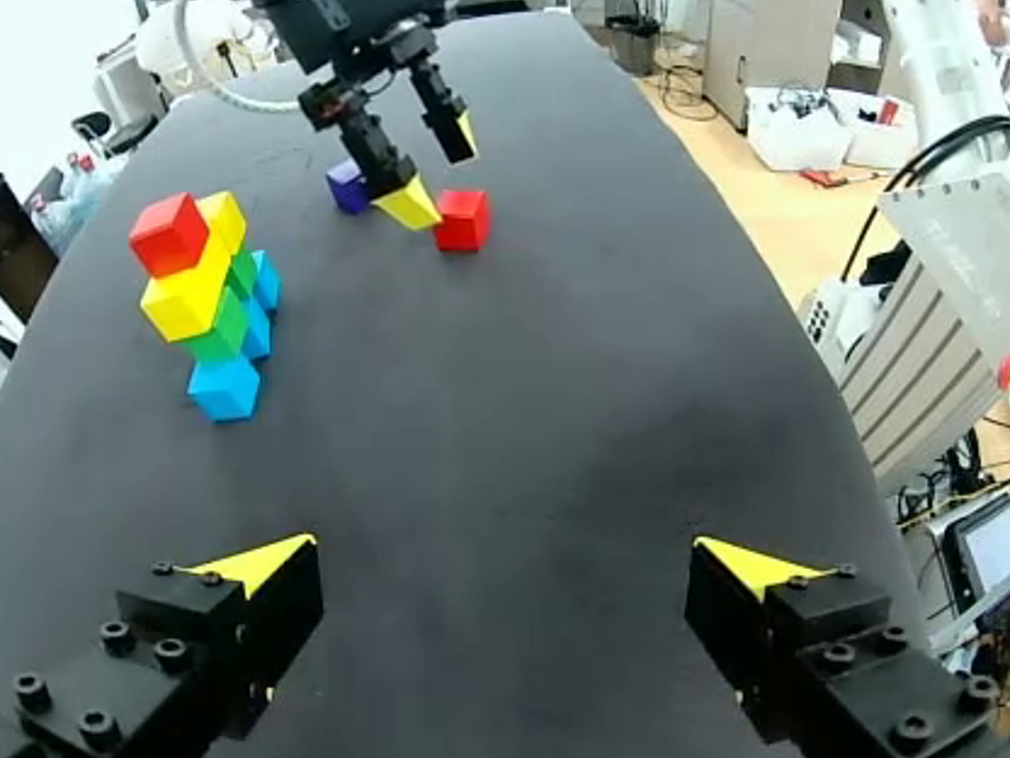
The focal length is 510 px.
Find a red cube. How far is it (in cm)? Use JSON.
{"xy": [464, 207], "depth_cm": 32.7}
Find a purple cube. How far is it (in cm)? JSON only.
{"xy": [345, 183], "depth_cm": 36.4}
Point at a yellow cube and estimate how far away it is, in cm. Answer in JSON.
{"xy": [222, 212], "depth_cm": 26.1}
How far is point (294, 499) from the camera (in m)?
0.24
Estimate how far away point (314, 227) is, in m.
0.39
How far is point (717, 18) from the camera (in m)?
1.62
